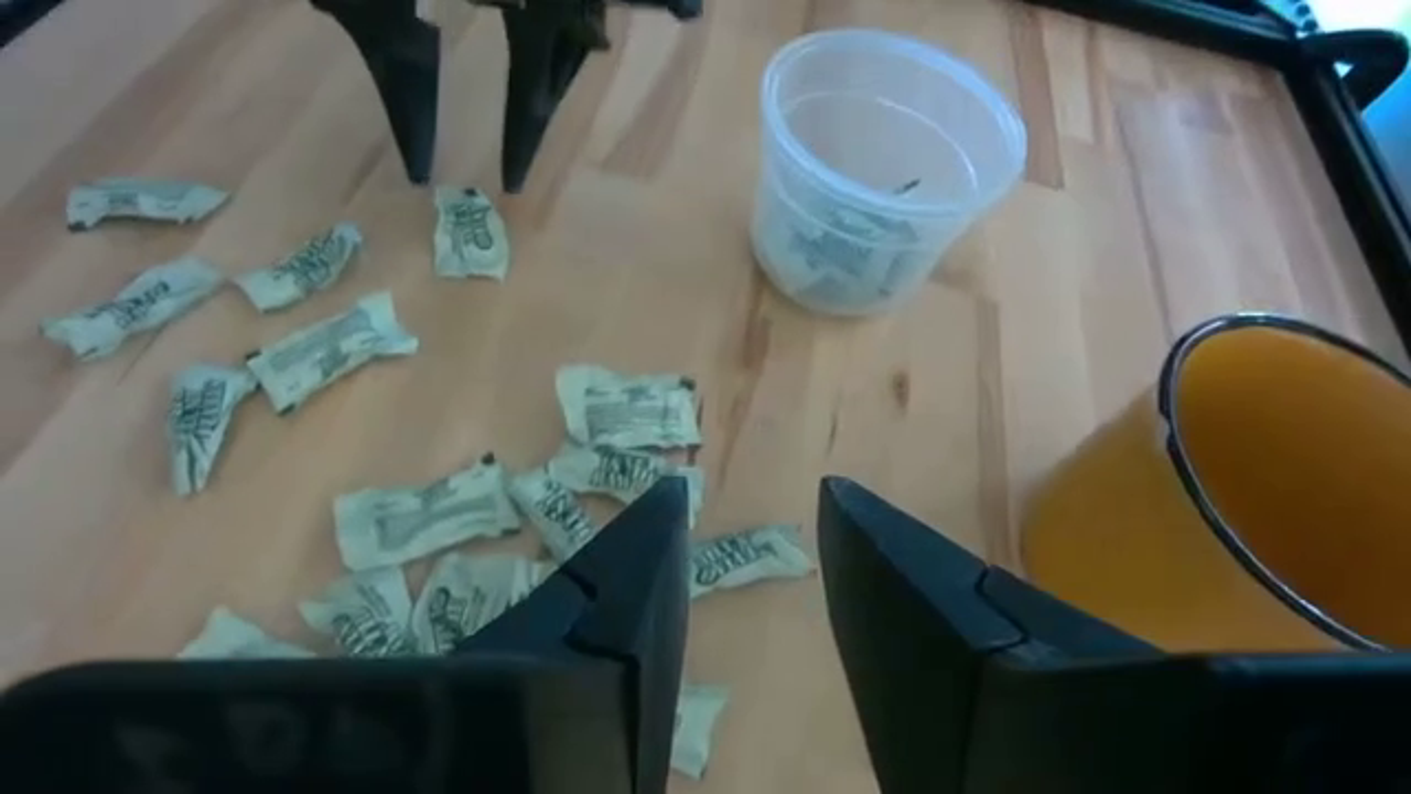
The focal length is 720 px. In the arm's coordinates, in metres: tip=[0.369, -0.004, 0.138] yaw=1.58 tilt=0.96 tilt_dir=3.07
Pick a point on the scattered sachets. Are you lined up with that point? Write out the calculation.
Scattered sachets: at (629, 409)
Spot straight below the gripper: (681, 709)
Gap right in the image ≈ -0.023 m
Gap up in the image ≈ 0.103 m
Image right, in the arm's axes = (cos(yaw), sin(yaw)) = (cos(1.58), sin(1.58)) = (-0.009, 1.000)
Image up, in the arm's axes = (-sin(yaw), cos(yaw)) = (-1.000, -0.009)
Move = gap right · image right + gap up · image up = -0.023 · (-0.009, 1.000) + 0.103 · (-1.000, -0.009) = (-0.103, -0.024) m
Goal = tip + move = (0.369, -0.004) + (-0.103, -0.024) = (0.266, -0.028) m
Length of the move = √((-0.103)² + (-0.024)²) = 0.106 m
Lined up (within 0.02 m)? 0.106 ≥ 0.02, so no
